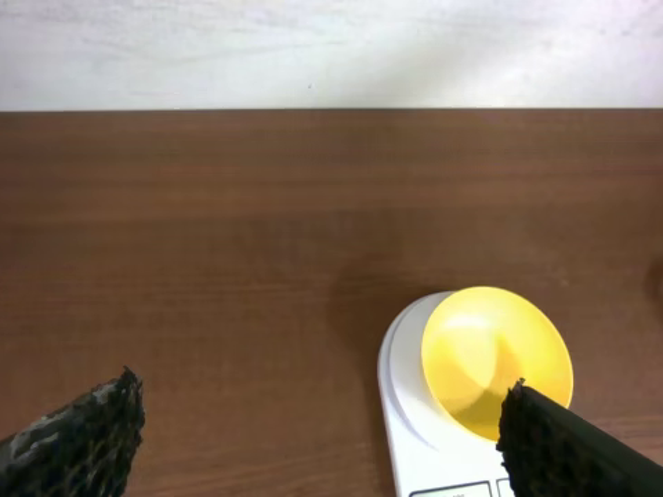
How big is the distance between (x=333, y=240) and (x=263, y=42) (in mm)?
219

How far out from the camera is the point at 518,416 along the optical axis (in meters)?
0.095

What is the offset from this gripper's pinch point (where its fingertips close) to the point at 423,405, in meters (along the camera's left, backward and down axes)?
(-0.076, -0.269, 0.094)

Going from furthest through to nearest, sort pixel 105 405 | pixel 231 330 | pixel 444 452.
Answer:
pixel 231 330
pixel 444 452
pixel 105 405

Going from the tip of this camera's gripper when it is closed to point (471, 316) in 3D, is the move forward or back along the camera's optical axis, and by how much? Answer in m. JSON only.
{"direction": "forward", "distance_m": 0.291}

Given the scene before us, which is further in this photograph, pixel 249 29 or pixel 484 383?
pixel 249 29

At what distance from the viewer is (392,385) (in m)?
0.375

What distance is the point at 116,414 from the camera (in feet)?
0.278

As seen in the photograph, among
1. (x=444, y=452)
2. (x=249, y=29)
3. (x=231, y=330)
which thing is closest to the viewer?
(x=444, y=452)

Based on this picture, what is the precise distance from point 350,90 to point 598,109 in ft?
1.159

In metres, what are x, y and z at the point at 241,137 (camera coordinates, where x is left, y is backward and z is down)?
(0.105, -0.521, -0.129)

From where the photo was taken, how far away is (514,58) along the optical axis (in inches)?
20.55

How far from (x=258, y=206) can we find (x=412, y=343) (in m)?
0.216

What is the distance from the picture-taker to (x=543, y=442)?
8.3cm

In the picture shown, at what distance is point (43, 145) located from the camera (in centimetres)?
48.7

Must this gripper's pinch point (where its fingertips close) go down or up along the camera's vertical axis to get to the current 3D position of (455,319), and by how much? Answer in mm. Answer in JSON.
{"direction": "down", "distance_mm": 27}

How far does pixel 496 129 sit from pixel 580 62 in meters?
0.120

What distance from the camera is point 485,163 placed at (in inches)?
21.43

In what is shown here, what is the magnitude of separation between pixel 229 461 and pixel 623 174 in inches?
22.07

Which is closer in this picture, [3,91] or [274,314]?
[274,314]

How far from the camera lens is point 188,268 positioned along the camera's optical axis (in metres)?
0.439

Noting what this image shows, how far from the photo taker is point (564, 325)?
456 mm

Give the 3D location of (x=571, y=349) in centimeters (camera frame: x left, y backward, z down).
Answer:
(-23.8, -44.3, 10.1)

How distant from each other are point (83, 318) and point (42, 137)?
226mm

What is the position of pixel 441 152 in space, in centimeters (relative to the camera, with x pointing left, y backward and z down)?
(-13.3, -54.4, -11.6)

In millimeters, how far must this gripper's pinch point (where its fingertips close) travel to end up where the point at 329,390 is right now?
319

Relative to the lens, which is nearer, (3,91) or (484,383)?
(484,383)
